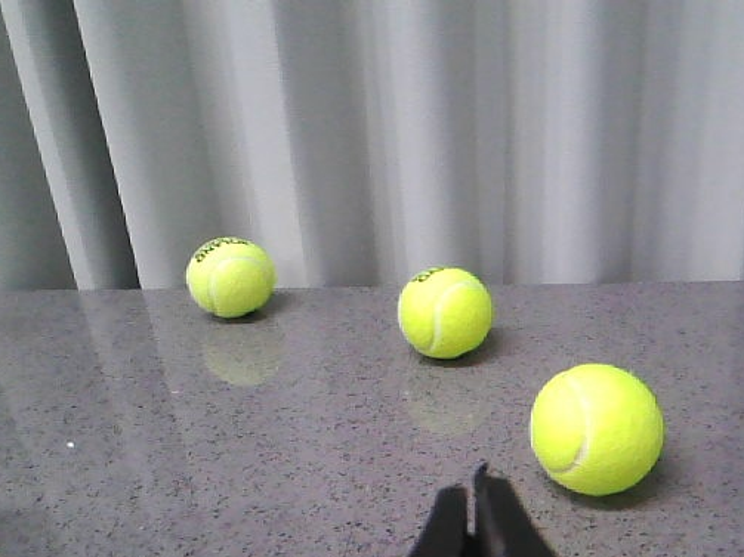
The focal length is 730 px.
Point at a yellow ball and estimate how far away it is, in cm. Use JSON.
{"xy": [445, 306], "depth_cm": 50.2}
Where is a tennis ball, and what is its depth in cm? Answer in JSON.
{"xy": [596, 421], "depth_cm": 35.1}
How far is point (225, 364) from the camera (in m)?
0.547
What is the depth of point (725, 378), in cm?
49.5
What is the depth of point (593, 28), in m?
0.587
